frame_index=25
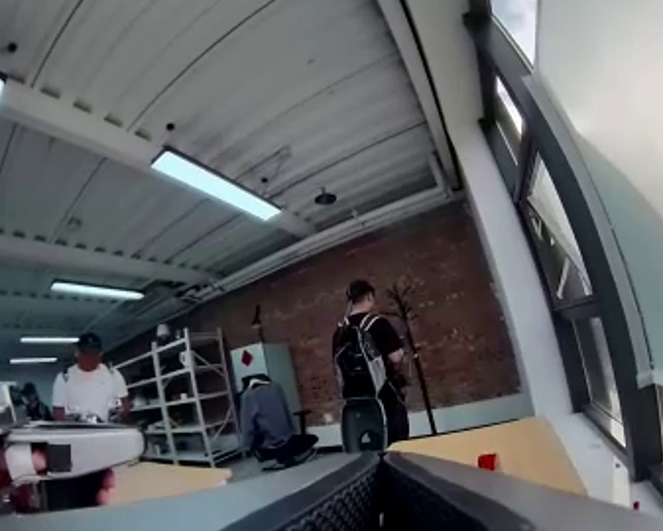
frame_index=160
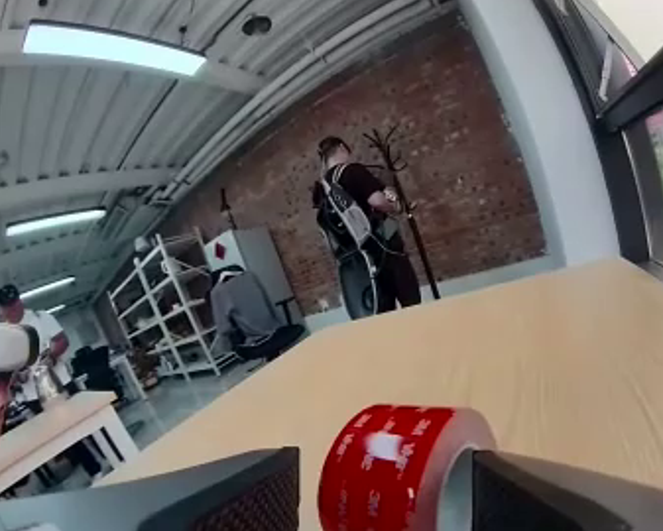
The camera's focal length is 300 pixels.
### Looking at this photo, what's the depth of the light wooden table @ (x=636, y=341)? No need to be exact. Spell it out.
fifteen centimetres

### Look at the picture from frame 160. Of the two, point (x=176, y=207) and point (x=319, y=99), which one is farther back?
point (x=176, y=207)

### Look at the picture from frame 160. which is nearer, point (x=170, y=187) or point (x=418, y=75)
point (x=418, y=75)

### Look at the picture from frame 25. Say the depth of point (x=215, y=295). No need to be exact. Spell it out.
four hundred sixty-eight centimetres

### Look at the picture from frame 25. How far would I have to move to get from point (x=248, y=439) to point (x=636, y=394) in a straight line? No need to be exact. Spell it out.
two hundred ninety-five centimetres

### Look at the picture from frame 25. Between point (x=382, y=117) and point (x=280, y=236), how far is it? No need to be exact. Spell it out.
two hundred twenty-eight centimetres

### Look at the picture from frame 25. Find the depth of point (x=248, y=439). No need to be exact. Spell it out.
two hundred fifty-five centimetres

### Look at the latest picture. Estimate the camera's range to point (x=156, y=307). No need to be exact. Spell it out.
four hundred thirty-four centimetres

